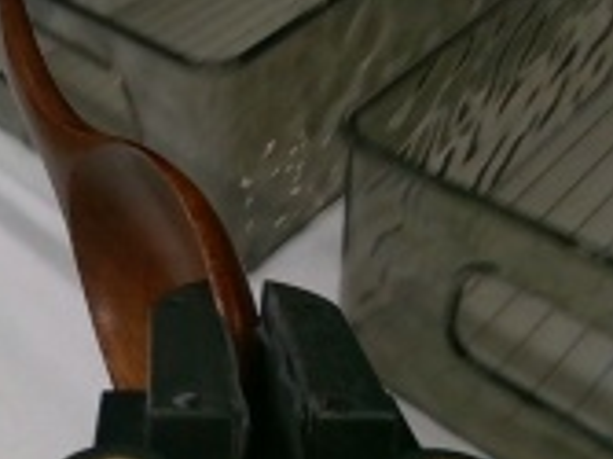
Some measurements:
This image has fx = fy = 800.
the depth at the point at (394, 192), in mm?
It's roughly 172 millimetres from the lens.
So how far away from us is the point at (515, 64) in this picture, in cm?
Looks like 23.7 centimetres.
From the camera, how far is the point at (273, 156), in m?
The camera is 0.223 metres from the point at (273, 156).
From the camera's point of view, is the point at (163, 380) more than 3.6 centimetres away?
Yes.
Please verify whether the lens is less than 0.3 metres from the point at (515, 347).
Yes.
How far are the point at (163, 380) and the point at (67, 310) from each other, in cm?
Close to 16.8 centimetres.
